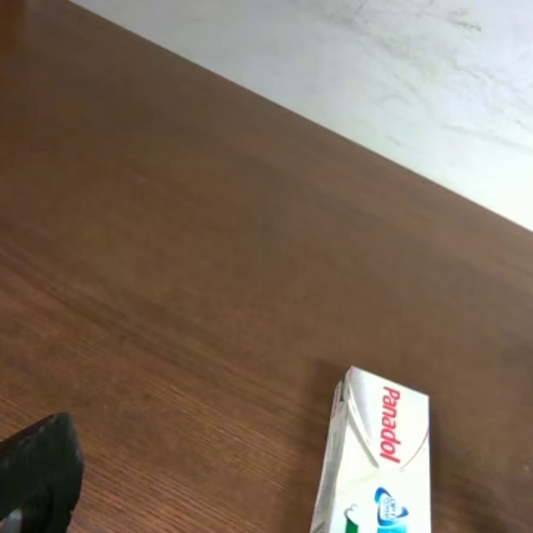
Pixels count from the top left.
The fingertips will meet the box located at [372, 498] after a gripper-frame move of 3 cm right, 12 cm down and 8 cm forward.
